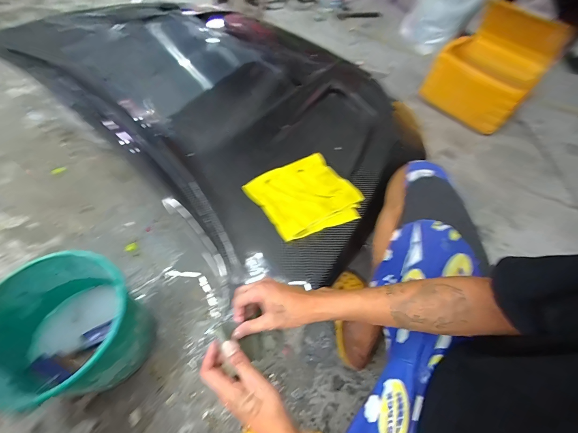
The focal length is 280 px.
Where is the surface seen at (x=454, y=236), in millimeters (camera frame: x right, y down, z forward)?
(294, 35, 493)

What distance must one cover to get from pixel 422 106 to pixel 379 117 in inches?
24.55

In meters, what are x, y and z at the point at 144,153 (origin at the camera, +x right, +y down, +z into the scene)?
(-0.372, -0.161, 0.717)

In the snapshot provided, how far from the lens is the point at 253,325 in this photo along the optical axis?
0.412 m

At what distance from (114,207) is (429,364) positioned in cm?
99.7

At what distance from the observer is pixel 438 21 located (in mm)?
1496

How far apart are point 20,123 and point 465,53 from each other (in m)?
1.903

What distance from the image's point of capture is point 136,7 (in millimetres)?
1253

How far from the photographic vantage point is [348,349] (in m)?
0.672

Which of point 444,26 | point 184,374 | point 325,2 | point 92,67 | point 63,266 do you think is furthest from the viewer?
point 325,2

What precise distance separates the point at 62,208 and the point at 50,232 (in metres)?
0.092

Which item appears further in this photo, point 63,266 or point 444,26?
point 444,26

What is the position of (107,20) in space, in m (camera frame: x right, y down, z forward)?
(-0.841, -0.906, 1.288)

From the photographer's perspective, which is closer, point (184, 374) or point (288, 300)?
point (288, 300)

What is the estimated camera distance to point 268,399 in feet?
1.153

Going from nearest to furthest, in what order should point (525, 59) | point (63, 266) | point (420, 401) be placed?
point (420, 401) → point (63, 266) → point (525, 59)

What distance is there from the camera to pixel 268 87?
30.91 inches

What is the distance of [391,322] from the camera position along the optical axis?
0.383 metres

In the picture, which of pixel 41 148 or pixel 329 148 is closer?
pixel 329 148

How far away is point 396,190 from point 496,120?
108.2 centimetres

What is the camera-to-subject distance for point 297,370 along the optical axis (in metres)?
0.714

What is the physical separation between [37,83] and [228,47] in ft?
2.153

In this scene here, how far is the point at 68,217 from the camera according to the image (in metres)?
0.927
